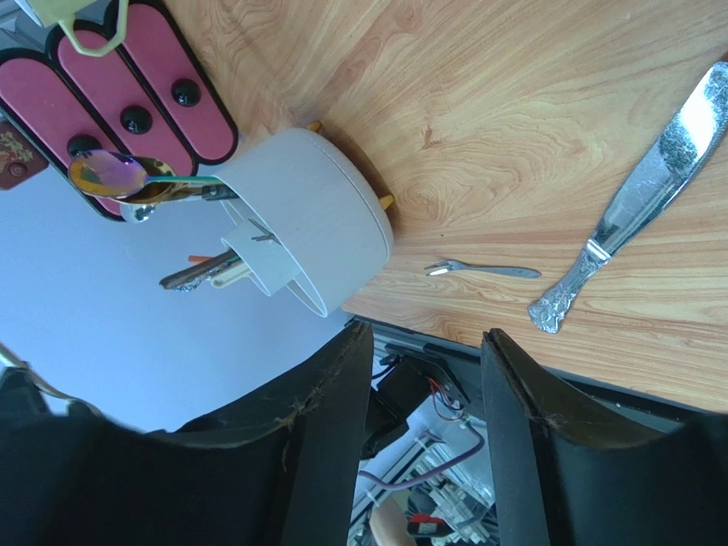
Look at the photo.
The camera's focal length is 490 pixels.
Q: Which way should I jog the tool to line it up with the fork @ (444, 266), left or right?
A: right
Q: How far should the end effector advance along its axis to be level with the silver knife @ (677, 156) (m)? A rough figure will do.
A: 0.06m
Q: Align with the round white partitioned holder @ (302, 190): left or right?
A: left
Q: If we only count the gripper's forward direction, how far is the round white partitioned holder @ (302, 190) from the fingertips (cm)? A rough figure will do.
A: 19cm
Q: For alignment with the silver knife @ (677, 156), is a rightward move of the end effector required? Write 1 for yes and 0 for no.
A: 1
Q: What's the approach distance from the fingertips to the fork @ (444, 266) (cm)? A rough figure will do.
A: 18cm
